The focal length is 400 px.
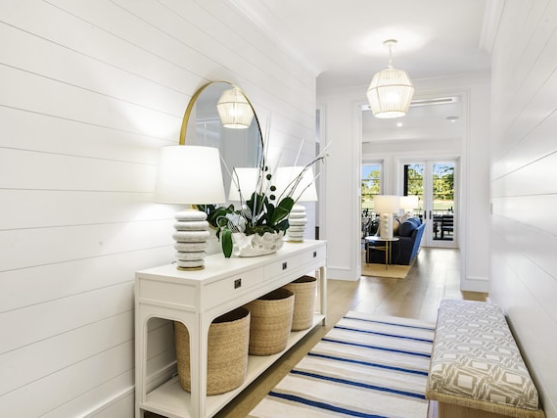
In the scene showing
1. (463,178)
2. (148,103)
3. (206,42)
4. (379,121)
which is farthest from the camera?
(379,121)

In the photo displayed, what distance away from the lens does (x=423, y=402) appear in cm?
208

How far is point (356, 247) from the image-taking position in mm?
5181

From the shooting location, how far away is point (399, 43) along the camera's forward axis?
12.4 feet

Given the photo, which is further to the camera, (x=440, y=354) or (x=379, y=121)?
(x=379, y=121)

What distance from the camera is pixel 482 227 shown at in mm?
4655

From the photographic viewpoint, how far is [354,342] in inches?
117

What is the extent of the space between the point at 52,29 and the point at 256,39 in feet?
6.29

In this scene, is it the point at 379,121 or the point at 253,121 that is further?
the point at 379,121

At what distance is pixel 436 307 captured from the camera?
396 cm

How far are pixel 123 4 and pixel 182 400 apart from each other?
195 cm

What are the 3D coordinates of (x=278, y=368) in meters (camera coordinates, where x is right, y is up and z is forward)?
(0.00, -1.02, 2.56)

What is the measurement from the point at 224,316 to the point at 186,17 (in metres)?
1.78

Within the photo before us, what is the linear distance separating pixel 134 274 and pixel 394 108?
2.67 m

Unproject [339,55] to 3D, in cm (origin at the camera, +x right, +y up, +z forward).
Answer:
(62, 156, 408)

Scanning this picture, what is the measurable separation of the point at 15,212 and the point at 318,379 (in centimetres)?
180

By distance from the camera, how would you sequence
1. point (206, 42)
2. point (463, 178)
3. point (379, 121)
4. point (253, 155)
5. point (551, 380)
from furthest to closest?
point (379, 121)
point (463, 178)
point (253, 155)
point (206, 42)
point (551, 380)

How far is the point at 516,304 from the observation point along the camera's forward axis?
2089 millimetres

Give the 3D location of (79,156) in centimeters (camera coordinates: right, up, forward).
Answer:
(-84, 22, 170)

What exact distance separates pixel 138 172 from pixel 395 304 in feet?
9.86

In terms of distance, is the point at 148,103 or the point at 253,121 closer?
the point at 148,103

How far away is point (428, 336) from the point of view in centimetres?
311

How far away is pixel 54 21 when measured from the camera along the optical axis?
159 cm
